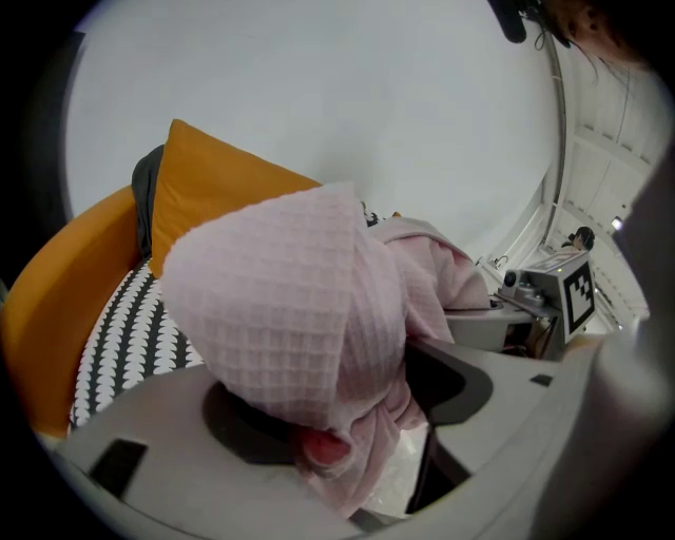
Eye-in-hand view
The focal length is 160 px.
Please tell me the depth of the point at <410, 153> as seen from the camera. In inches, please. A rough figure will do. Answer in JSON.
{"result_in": 21}
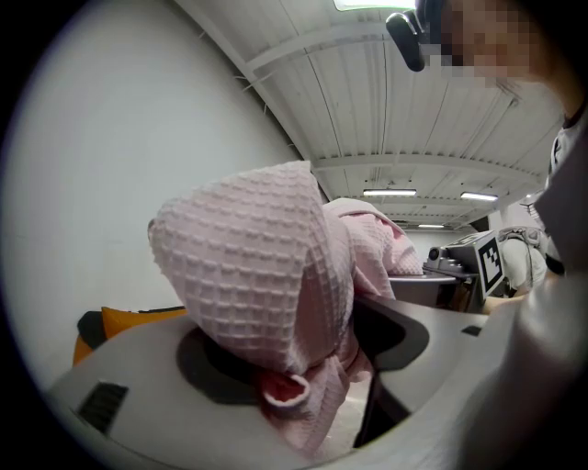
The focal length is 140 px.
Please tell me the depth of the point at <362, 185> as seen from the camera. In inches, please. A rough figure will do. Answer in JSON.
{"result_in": 116}
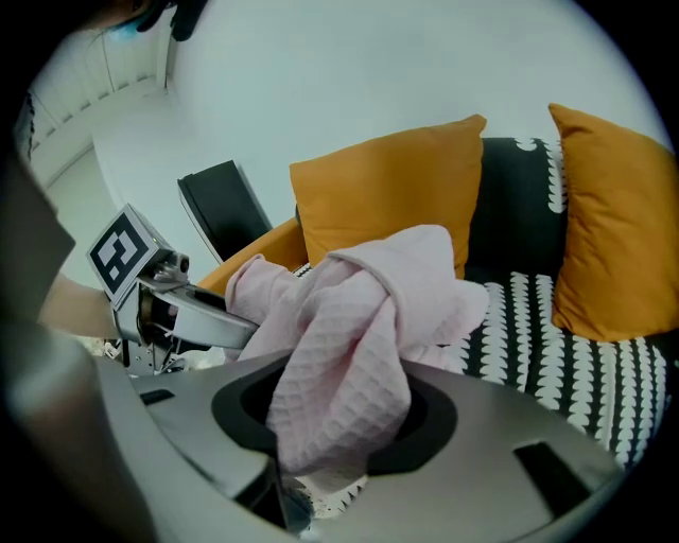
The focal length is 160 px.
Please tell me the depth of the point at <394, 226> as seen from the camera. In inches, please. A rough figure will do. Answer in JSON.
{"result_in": 14}
